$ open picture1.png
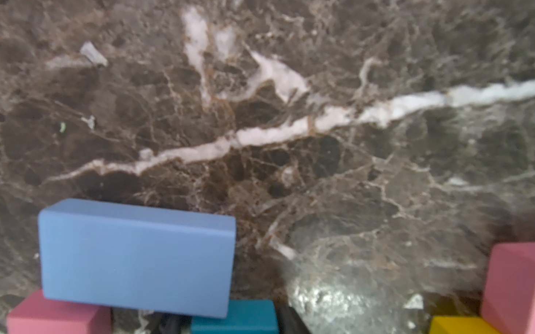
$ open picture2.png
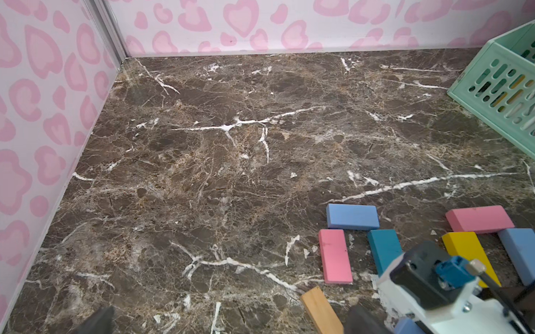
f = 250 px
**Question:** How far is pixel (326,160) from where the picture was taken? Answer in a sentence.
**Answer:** From the viewpoint of this photo, pixel (326,160) is 40.6 centimetres away.

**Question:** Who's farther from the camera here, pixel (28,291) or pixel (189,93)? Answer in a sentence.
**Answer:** Depth comparison of pixel (28,291) and pixel (189,93): the farther is pixel (189,93).

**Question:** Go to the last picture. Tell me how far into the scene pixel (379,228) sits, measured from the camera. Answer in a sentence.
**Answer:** Looking through the camera, pixel (379,228) is about 33.8 centimetres away.

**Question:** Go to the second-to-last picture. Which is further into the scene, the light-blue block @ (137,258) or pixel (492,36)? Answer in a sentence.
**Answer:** Checking the light-blue block @ (137,258) against pixel (492,36), the farther from the camera turns out to be pixel (492,36).

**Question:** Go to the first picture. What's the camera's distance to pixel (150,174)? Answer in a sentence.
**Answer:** The scene depth at pixel (150,174) is 8.0 centimetres.

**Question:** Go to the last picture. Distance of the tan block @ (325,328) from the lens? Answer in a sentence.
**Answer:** Looking through the camera, the tan block @ (325,328) is about 27.0 centimetres away.

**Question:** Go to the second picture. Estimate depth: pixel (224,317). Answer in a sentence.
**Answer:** Pixel (224,317) is at a depth of 27.8 centimetres.

